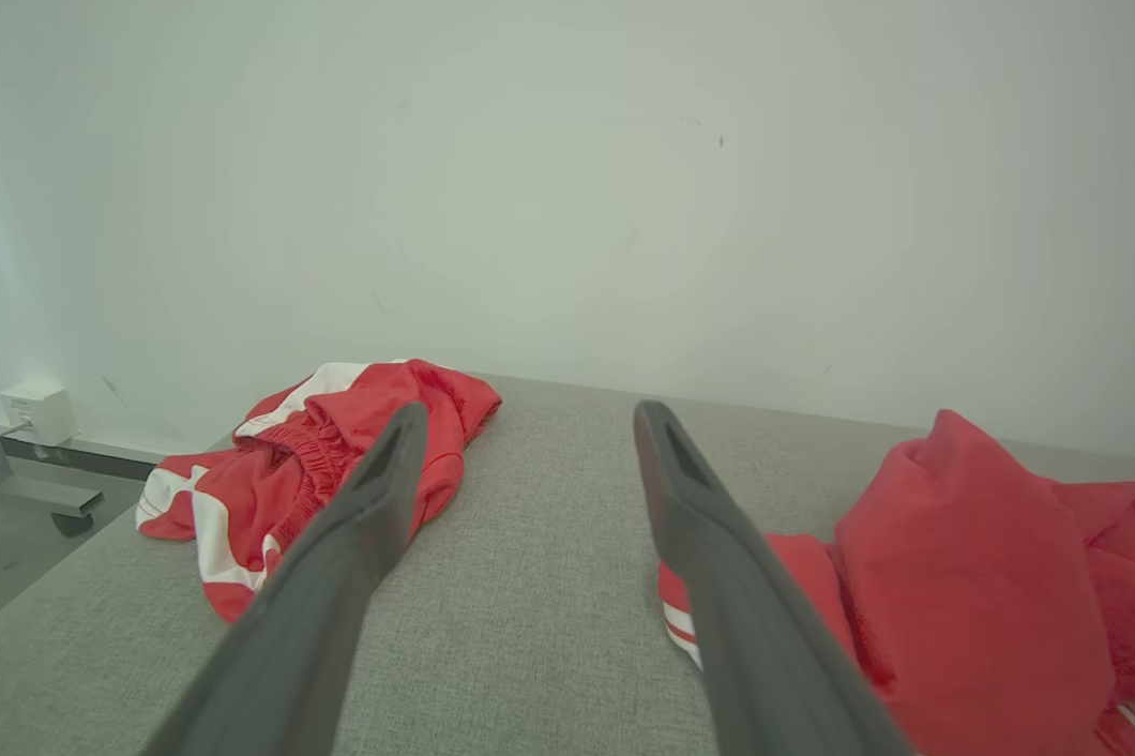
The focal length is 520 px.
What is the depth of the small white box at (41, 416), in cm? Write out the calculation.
True size ≈ 10.5 cm
Endpoints: (29, 382), (52, 445)
Apparent size = √((52 − 29)² + (445 − 382)²) = 67 px
Distance from the camera = focal length × true size / apparent size = 520 × 10.5 / 67 = 81.5 cm
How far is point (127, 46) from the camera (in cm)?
59.3
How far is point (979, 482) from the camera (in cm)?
22.7
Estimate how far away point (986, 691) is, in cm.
19.1
